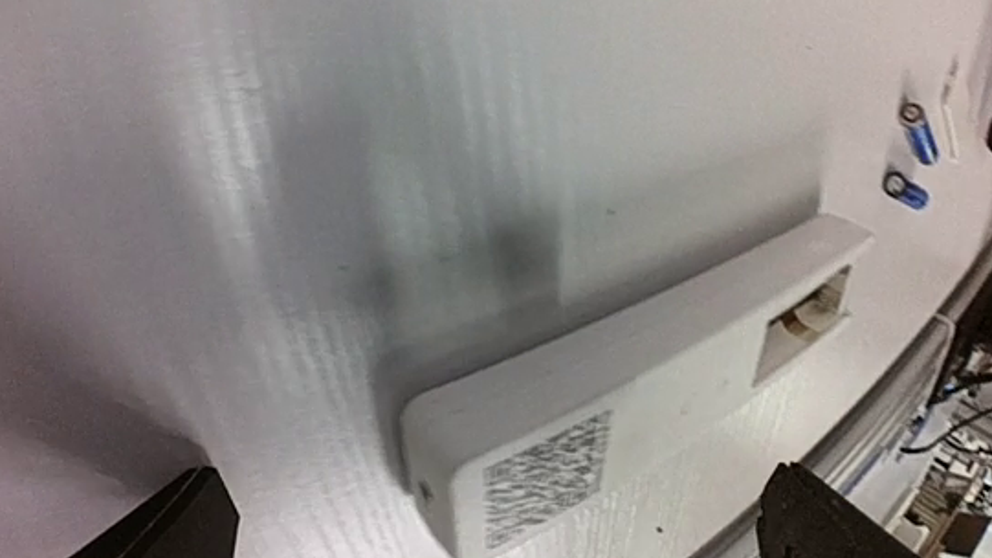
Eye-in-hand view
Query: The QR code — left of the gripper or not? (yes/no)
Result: No.
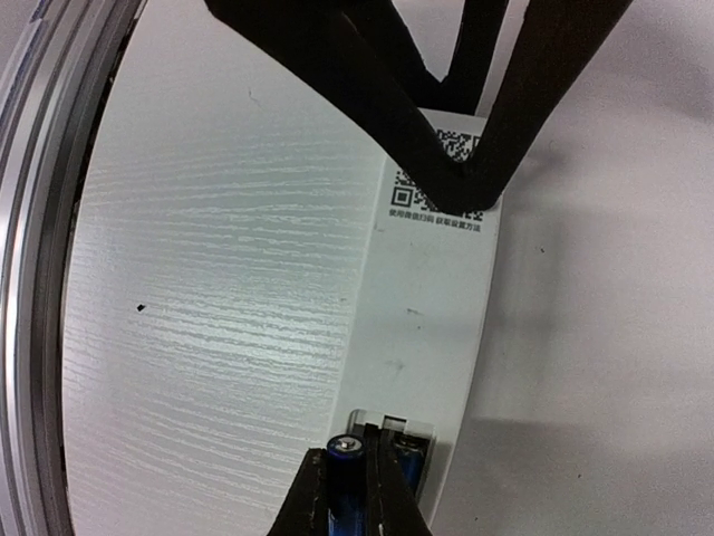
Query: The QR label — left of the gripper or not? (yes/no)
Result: No.
